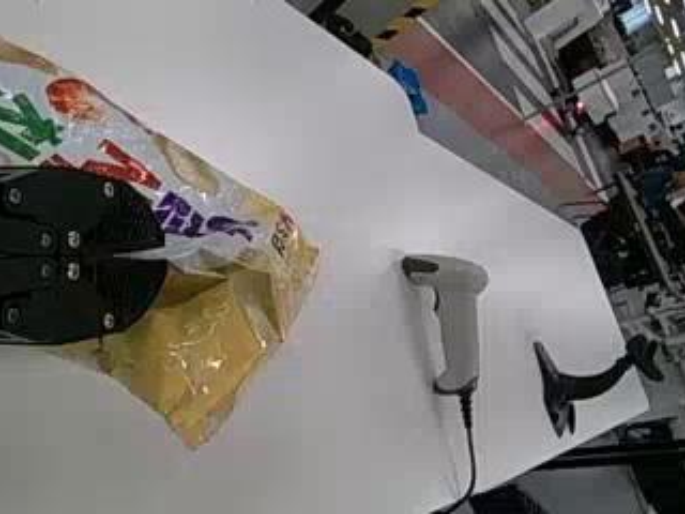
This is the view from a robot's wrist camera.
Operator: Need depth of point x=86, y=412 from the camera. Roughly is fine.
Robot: 24 centimeters
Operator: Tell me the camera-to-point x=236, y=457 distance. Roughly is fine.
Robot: 31 centimeters
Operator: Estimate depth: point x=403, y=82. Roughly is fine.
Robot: 271 centimeters
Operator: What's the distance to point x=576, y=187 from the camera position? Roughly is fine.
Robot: 602 centimeters
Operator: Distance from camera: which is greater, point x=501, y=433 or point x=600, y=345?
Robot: point x=600, y=345
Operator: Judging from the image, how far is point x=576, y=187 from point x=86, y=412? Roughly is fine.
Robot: 661 centimeters
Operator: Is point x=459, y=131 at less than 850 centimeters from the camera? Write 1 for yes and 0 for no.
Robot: 1
